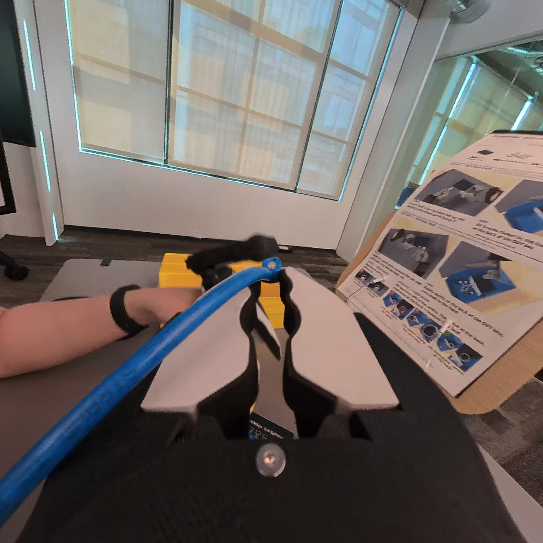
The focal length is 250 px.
**What's the camera's distance to the surface at column 357, row 36 in centimeters? Answer in JSON.**
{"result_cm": 284}

**What's the camera's distance to the surface at column 75, row 188 in centimeters? Answer in JSON.**
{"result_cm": 244}

**What's the camera's distance to the surface at column 530, row 411 in centimeters? Answer in JSON.**
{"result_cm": 161}

**What's the camera's distance to the surface at column 426, row 234 in centimeters? Answer in JSON.**
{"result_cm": 45}

